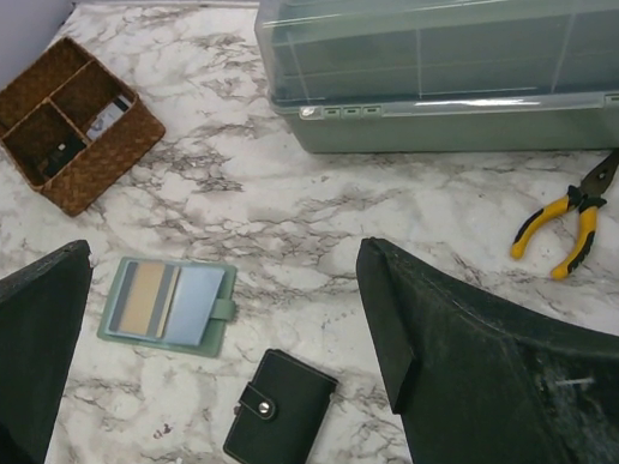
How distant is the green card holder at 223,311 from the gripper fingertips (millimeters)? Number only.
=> 389
